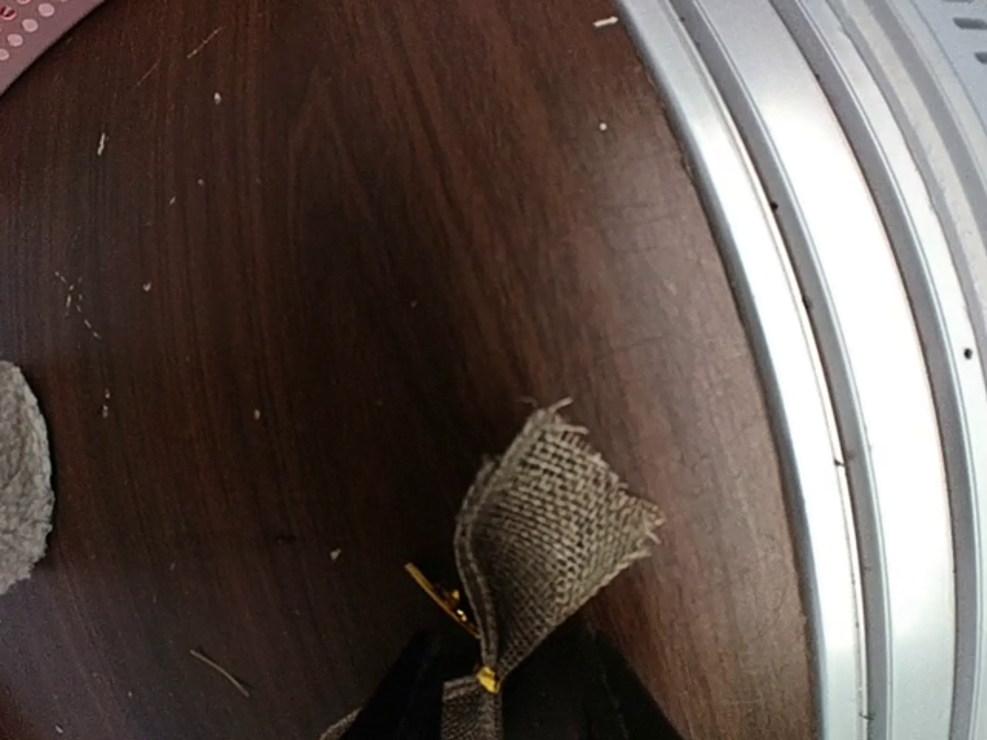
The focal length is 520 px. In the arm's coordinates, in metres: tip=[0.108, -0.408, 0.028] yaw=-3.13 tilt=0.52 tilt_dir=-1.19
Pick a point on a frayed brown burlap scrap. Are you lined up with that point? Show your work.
Frayed brown burlap scrap: at (549, 524)
Going straight down, the gripper lands at: (518, 643)
Offset right in the picture ~ 0.006 m
Offset up in the picture ~ 0.026 m
Picture right, in the arm's axes = (cos(yaw), sin(yaw)) = (cos(-3.13), sin(-3.13)) = (-1.000, -0.012)
Picture up, in the arm's axes = (-sin(yaw), cos(yaw)) = (0.012, -1.000)
Move = offset right * picture right + offset up * picture up = 0.006 * (-1.000, -0.012) + 0.026 * (0.012, -1.000) = (-0.006, -0.026) m
Goal = tip + move = (0.108, -0.408) + (-0.006, -0.026) = (0.102, -0.434) m
Length of the move = sqrt((-0.006)**2 + (-0.026)**2) = 0.027 m
Lined up (within 0.02 m)? 0.027 >= 0.02, so no
